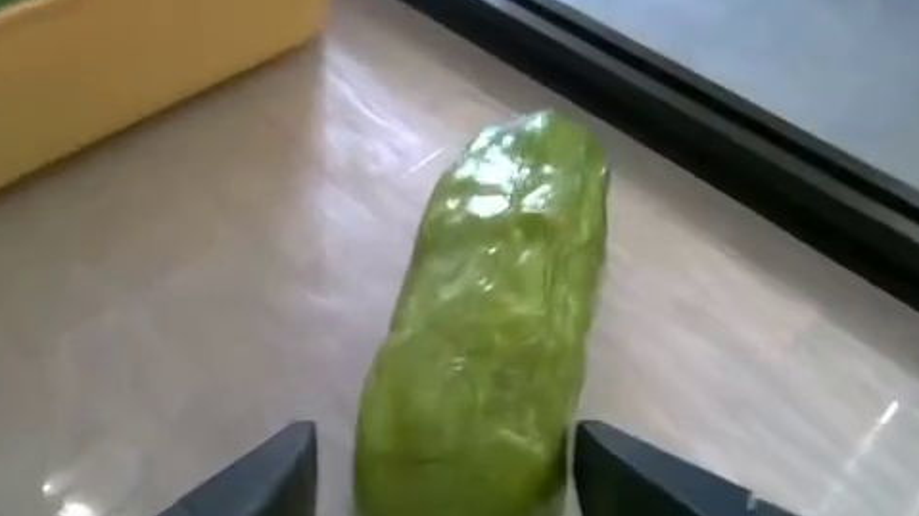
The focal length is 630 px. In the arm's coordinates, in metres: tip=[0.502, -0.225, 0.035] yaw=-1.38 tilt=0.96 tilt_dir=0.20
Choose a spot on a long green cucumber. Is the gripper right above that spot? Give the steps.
Long green cucumber: at (488, 313)
Spot straight below the gripper: (457, 447)
Offset right in the image ~ 0.006 m
Offset up in the image ~ 0.022 m
Image right, in the arm's axes = (cos(yaw), sin(yaw)) = (cos(-1.38), sin(-1.38)) = (0.190, -0.982)
Image up, in the arm's axes = (-sin(yaw), cos(yaw)) = (0.982, 0.190)
Move = offset right * image right + offset up * image up = 0.006 * (0.190, -0.982) + 0.022 * (0.982, 0.190) = (0.023, -0.002) m
Goal = tip + move = (0.502, -0.225) + (0.023, -0.002) = (0.525, -0.227) m
Length of the move = sqrt(0.023**2 + (-0.002)**2) = 0.023 m
Lined up (within 0.02 m)? 0.023 >= 0.02, so no
